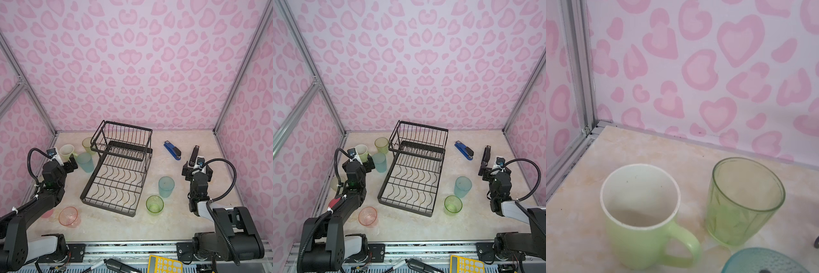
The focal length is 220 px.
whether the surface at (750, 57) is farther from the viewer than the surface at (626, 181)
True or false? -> true
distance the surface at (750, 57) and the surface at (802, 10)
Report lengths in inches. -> 3.4 in
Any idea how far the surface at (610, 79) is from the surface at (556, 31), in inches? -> 5.1 in
